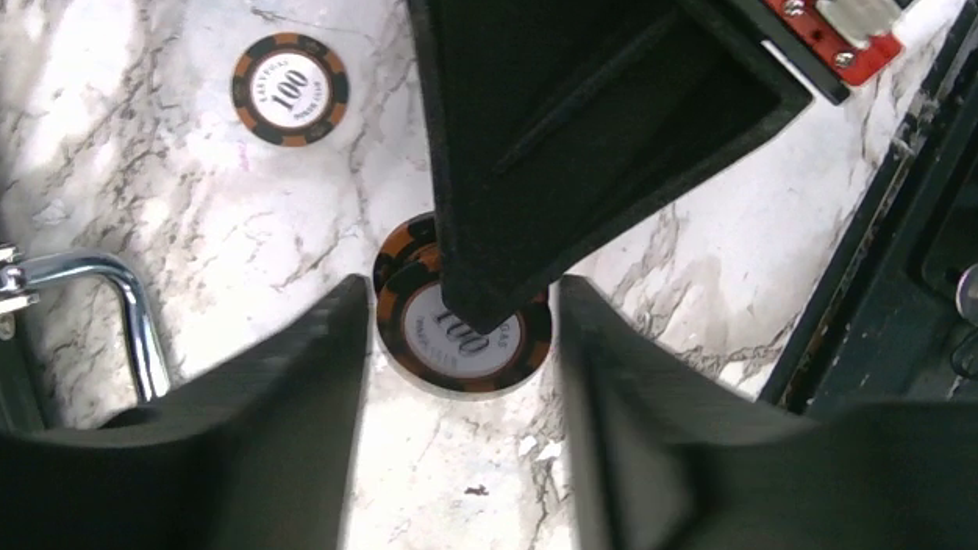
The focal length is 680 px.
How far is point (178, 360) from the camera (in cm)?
23.9
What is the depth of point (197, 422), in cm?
7.1
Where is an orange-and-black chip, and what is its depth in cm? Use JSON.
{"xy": [288, 80], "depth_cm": 23.8}
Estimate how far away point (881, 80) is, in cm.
29.3
